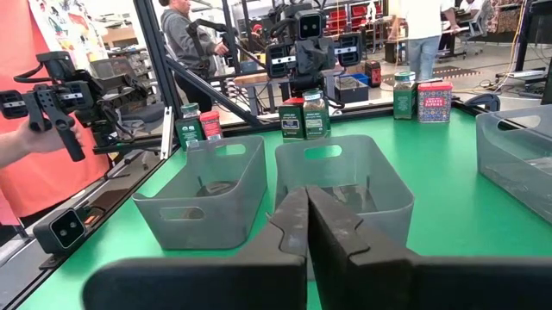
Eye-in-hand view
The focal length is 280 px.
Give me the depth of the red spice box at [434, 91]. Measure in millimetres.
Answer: around 618 mm
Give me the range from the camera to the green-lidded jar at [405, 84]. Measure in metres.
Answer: around 0.662 m
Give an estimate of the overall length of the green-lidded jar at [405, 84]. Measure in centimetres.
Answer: around 10.9 cm
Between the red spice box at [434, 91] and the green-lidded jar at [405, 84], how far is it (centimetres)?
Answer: around 6.7 cm
